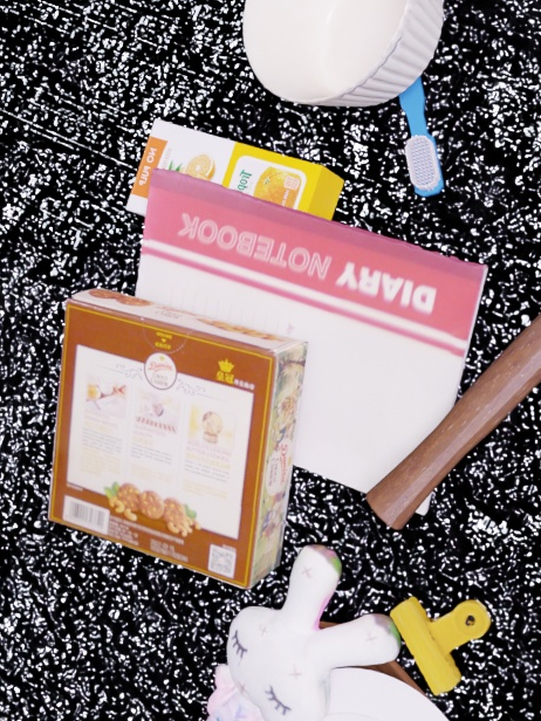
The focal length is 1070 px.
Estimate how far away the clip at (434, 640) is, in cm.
59.6
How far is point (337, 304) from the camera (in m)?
0.614
